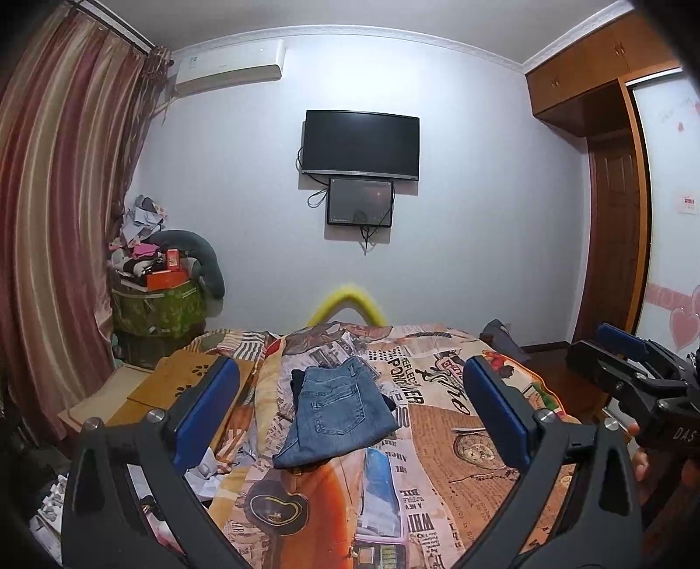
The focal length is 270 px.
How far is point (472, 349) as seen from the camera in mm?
882

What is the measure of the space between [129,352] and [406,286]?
2.021m

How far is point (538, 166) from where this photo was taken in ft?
5.407

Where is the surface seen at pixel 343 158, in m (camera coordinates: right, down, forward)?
(-0.044, -0.758, 1.525)

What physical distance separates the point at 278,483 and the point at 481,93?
7.980 ft

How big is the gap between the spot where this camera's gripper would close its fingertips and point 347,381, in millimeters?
537

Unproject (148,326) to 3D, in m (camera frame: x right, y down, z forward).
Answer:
(-1.216, 0.265, 1.264)

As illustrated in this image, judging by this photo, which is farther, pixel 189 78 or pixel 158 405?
pixel 189 78

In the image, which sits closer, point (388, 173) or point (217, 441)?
point (217, 441)

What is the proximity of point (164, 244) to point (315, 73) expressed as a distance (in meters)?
1.515

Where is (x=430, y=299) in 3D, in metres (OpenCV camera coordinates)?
(0.556, 0.115, 1.815)

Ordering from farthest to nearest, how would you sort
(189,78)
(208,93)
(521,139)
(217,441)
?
(521,139), (208,93), (189,78), (217,441)

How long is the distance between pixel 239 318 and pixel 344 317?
28.89 inches

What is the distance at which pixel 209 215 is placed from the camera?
1.598 m

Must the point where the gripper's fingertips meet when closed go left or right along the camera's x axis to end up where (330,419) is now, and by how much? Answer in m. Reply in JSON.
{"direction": "left", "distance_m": 0.043}

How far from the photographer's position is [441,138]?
1582mm

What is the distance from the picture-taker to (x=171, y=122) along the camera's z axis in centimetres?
142.7

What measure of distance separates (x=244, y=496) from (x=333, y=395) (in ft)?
1.048

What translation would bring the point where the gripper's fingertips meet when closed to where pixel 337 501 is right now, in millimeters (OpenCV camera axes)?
(-20, 293, 172)

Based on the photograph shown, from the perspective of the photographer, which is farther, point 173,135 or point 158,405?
point 173,135

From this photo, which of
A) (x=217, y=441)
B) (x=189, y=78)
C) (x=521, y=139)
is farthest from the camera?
(x=521, y=139)

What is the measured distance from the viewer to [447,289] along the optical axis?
5.938 ft

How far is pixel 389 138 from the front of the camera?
59.52 inches

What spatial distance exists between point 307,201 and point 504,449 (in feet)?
5.566

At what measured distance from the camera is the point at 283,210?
163.6 centimetres

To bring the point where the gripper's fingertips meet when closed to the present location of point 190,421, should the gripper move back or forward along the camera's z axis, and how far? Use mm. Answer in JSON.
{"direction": "back", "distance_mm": 64}

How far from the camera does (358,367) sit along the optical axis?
65.6 cm
